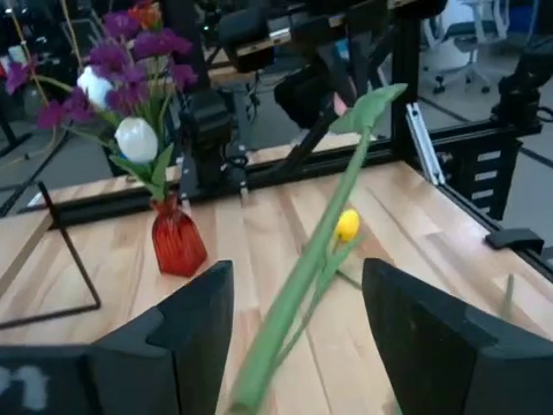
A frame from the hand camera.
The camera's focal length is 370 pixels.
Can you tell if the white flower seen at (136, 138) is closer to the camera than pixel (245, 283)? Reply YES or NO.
YES
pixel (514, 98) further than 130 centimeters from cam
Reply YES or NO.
NO
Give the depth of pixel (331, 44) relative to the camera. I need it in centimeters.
29.3 centimeters
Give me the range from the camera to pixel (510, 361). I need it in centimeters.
5.2 centimeters
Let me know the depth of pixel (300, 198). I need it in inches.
25.3 inches
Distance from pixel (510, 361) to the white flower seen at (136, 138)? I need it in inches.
13.9 inches
